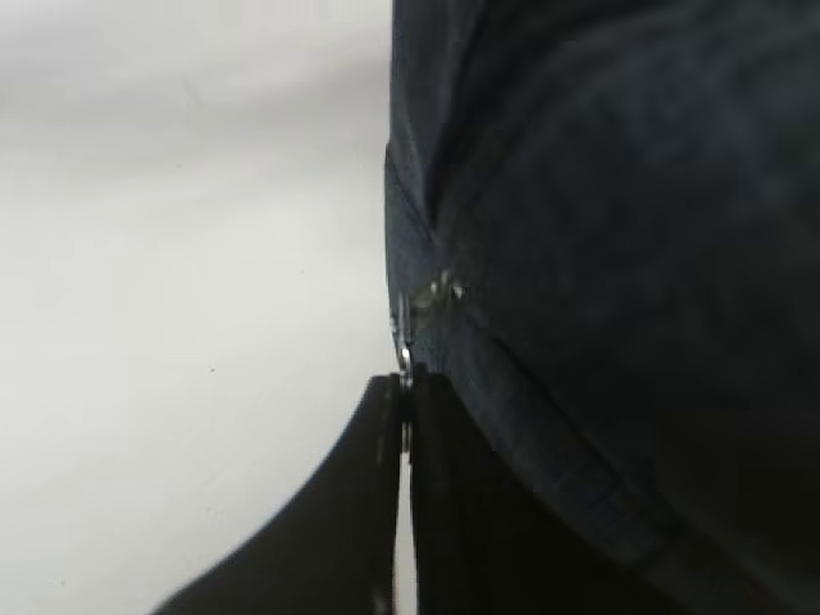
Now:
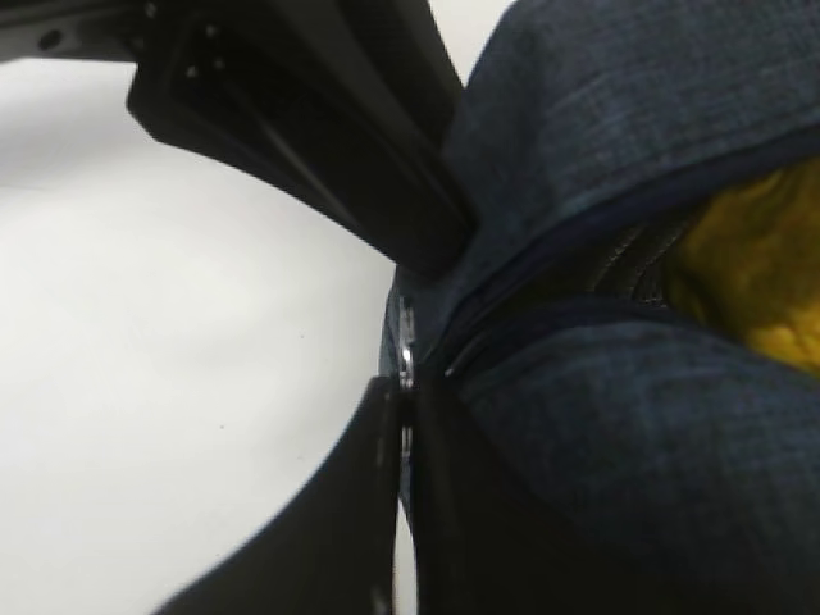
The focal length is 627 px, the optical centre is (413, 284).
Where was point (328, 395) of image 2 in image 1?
[334, 329]
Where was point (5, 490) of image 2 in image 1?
out of view
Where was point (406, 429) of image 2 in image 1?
on the gripper
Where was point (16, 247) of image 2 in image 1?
out of view
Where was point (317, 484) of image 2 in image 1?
on the gripper
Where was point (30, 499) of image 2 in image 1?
out of view
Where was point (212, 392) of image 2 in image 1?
[203, 332]
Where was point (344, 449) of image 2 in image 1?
on the gripper
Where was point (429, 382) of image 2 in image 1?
on the gripper
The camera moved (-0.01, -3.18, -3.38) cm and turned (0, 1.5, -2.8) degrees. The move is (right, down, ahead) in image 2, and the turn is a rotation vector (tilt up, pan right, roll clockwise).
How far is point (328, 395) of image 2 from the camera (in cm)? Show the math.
Same point in image 1: (334, 329)
Lens distortion: small
Corrected for the turn = (334, 329) rotated by (0, -1.5, 2.8) degrees = (315, 325)
Shift in y = 325 - 395 = -70 px
Pixels from centre = 325 - 284 = 41 px
Depth = (focal length · move down - pixels from centre · move ahead) / shift = (627 · (-3.18) - 41 · (-3.38)) / (-70) = (-1993.86 - (-138.58)) / (-70) = -1855.28 / (-70) = 26.5 cm
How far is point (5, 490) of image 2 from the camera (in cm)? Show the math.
Same point in image 1: out of view, so can't triangulate
Estimated depth ≈ 24.1 cm
